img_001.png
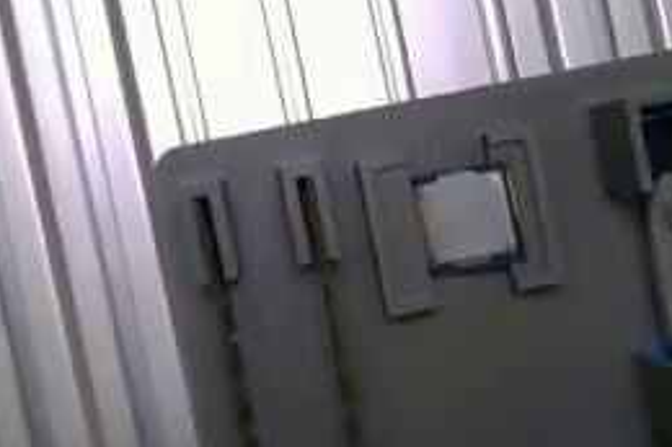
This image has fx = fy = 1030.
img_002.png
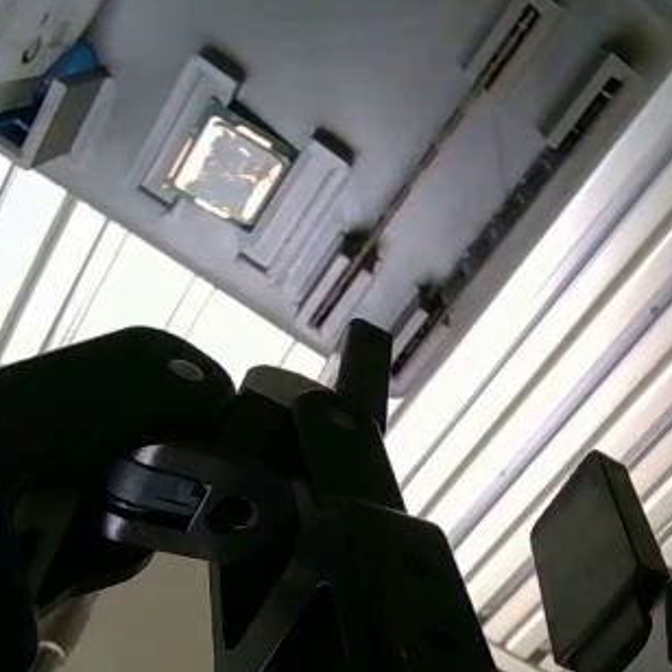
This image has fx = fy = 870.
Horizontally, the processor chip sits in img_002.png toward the left.
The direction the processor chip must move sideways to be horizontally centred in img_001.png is left.
